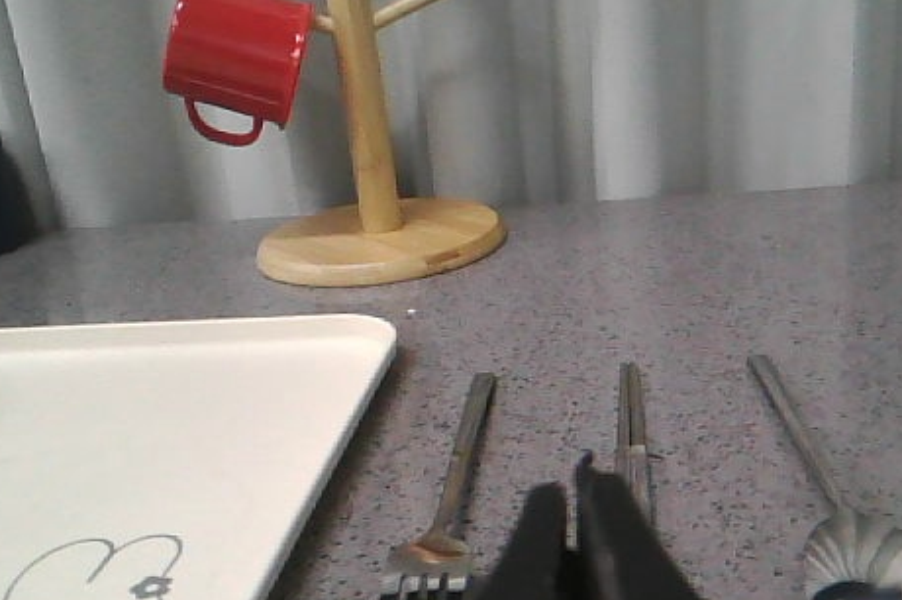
Operator: Moving from the fork @ (430, 569) to the spoon @ (877, 595), does the horizontal pixel coordinate increase?
a: yes
b: no
Robot: a
Operator: To get the tray @ (138, 467) more centred, should the arm rotate the camera a bit left?
a: no
b: yes
Robot: b
Operator: A tray lid slides in from the camera's right side. Which is hidden first: the fork @ (430, 569) or the spoon @ (877, 595)?
a: the spoon
b: the fork
Robot: a
